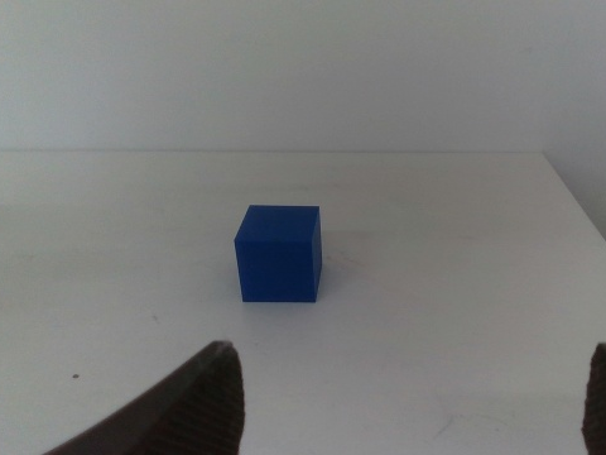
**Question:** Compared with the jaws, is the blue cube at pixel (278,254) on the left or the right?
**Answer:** Left.

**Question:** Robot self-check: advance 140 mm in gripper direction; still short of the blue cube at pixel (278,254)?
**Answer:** Yes.

